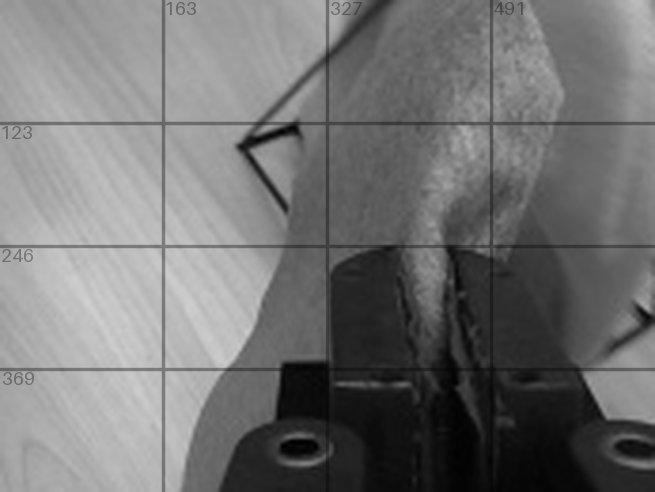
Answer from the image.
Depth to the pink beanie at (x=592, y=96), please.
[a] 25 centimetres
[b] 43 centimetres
a
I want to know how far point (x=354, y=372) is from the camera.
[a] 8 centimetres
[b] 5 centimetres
a
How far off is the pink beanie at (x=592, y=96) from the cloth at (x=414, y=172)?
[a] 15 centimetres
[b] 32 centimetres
a
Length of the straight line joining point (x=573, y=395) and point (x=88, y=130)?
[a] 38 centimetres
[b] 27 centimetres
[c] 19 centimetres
a
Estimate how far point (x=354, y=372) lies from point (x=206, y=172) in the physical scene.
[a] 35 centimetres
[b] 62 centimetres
a
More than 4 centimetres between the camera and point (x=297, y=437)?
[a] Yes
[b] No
a
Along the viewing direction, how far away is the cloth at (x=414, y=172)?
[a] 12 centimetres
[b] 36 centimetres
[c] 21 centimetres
a
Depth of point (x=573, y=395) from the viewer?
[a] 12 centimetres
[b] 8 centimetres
b
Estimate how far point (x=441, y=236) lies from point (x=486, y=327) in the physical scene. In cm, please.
3 centimetres
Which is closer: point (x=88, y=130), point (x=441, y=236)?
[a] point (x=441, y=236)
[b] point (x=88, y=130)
a
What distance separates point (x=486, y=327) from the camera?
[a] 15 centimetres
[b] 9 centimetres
b
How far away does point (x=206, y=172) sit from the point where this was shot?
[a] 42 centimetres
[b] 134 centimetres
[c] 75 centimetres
a
